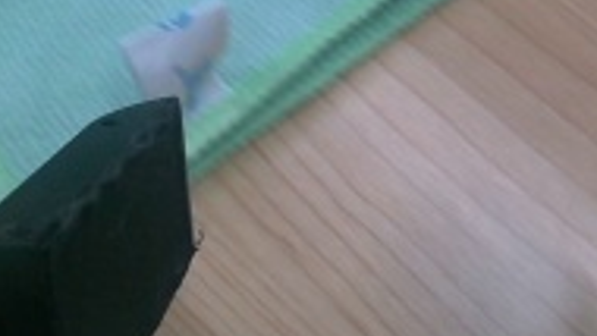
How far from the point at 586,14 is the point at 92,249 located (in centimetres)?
13.2

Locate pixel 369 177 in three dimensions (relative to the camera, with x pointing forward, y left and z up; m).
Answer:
(0.150, -0.016, -0.002)

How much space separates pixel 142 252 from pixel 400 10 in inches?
4.08

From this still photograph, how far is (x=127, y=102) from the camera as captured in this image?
167 millimetres

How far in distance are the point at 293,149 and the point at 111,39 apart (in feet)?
0.185

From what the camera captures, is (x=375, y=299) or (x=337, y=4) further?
(x=337, y=4)

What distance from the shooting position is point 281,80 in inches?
6.07

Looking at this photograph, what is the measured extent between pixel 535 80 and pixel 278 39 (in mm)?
63

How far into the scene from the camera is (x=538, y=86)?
0.499 ft

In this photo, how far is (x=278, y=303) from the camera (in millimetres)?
144

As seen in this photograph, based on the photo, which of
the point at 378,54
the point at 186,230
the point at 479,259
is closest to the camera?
the point at 186,230

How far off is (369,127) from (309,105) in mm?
15

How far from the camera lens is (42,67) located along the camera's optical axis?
175 millimetres

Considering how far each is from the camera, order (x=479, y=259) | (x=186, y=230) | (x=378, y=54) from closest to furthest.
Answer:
(x=186, y=230), (x=479, y=259), (x=378, y=54)

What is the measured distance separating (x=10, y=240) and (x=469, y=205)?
0.100m

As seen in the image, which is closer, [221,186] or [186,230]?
[186,230]

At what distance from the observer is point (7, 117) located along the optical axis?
0.559 ft

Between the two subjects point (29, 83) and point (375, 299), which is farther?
point (29, 83)

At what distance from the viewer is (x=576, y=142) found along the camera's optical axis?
0.146 m

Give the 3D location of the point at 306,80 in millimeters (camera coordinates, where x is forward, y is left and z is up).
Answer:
(160, -2, 21)

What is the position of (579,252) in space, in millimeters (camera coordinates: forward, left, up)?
(137, -58, -18)

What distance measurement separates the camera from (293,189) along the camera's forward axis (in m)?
0.152

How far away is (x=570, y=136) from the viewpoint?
0.147 m
